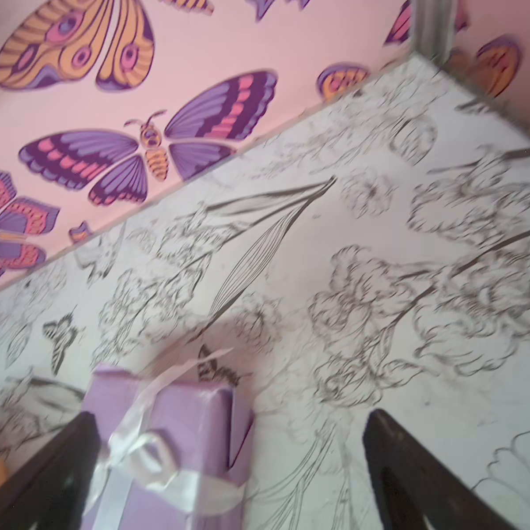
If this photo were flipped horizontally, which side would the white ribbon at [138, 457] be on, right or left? Right.
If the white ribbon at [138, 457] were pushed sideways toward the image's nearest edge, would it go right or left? Left.
